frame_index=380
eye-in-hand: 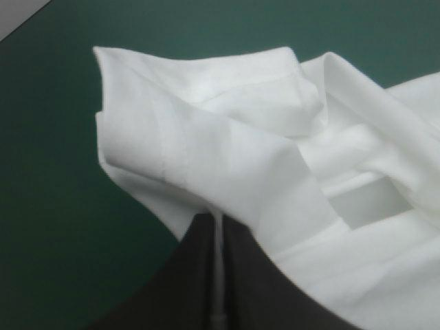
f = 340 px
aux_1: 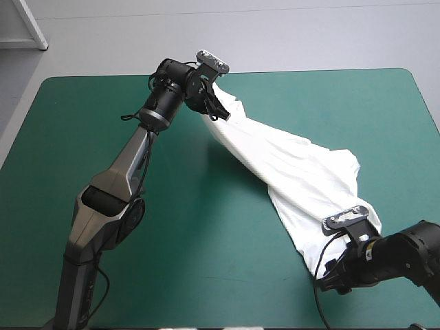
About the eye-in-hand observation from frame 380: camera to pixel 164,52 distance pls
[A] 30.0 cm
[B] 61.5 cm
[A] 30.0 cm
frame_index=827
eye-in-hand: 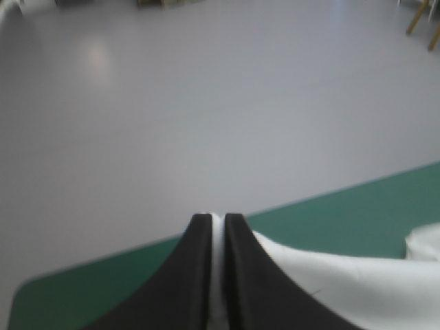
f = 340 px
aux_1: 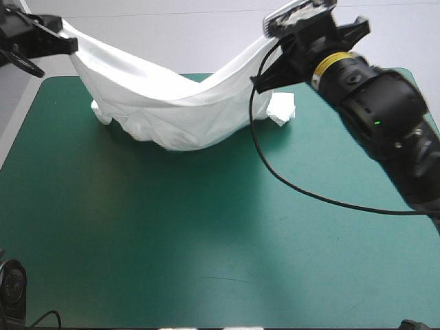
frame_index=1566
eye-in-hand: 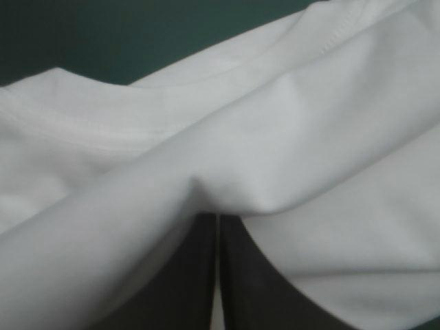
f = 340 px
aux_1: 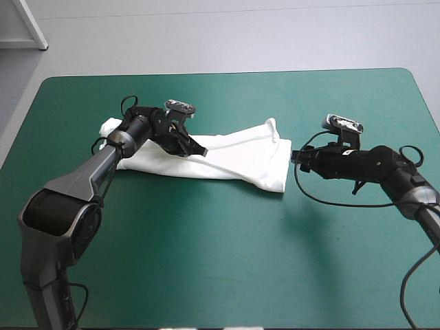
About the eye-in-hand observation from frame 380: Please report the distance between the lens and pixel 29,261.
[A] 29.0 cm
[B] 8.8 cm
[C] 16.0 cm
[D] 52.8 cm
[A] 29.0 cm
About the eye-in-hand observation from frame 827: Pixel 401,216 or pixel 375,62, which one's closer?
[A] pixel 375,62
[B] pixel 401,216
[B] pixel 401,216
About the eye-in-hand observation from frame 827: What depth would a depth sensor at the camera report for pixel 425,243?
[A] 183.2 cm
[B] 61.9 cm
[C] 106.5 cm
[B] 61.9 cm
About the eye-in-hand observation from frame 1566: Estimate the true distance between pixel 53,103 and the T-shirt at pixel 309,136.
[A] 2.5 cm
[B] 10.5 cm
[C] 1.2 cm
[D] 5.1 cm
[B] 10.5 cm
